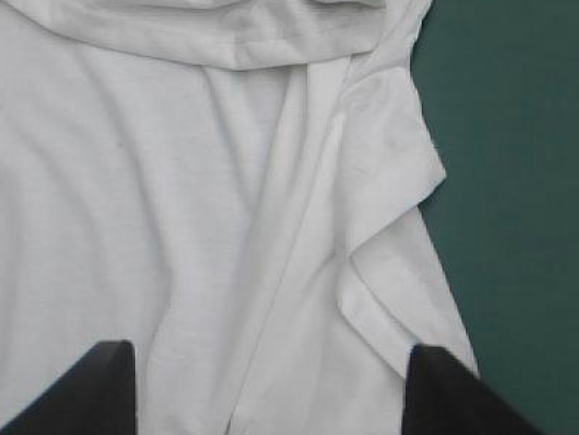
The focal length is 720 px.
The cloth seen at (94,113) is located 32 centimetres from the end effector's fingertips.
